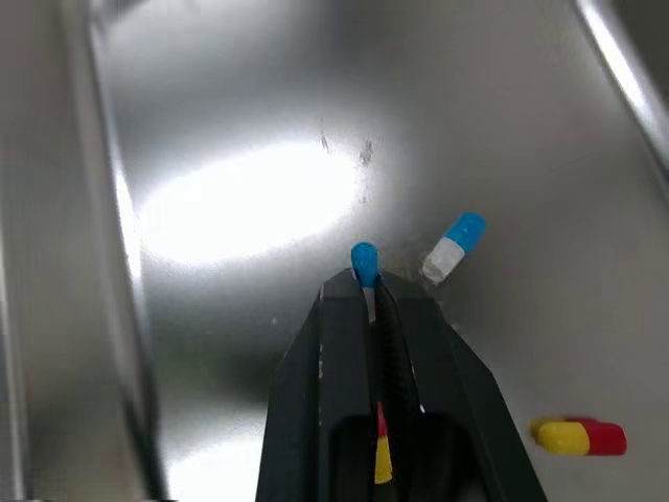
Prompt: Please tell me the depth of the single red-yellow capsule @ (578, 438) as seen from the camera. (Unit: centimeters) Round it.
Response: Its depth is about 11 cm.

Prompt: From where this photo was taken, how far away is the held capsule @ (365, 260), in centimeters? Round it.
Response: Close to 11 cm.

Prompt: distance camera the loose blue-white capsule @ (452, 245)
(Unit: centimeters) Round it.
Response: Close to 12 cm.

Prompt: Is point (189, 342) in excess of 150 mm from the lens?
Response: Nope

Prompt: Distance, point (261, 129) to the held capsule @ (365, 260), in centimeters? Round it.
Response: Just about 6 cm.

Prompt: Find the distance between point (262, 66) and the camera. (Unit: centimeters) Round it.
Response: Its depth is about 14 cm.

